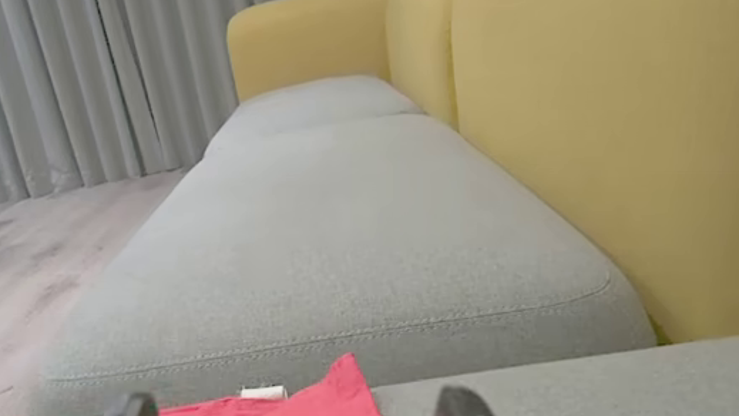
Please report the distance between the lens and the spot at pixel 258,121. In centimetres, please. 189 centimeters.
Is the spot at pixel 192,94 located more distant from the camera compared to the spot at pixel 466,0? Yes.
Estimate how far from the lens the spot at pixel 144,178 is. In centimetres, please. 357 centimeters.
